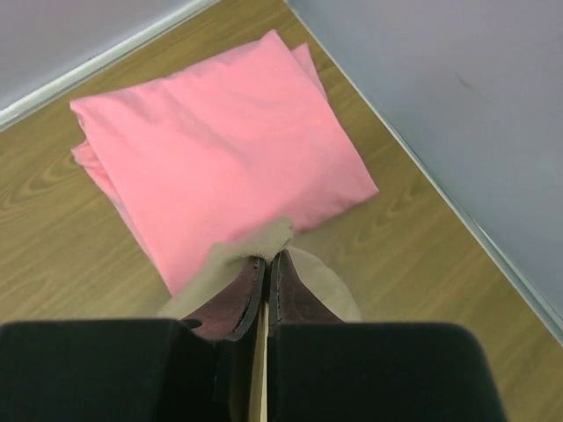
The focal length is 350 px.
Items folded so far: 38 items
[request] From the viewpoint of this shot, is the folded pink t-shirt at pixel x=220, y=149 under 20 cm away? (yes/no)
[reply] no
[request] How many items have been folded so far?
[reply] So far, 38 items have been folded.
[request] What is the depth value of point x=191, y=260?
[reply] roughly 31.1 cm
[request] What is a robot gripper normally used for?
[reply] Grasping and holding objects.
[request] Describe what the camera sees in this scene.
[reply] A folded piece of pink fabric lies on a brown wood-grain surface, with pale grey panels at the upper left and along the right. In the foreground, a dark gripper is closed at the bottom of the view, with beige cloth-like material between and around its fingers.
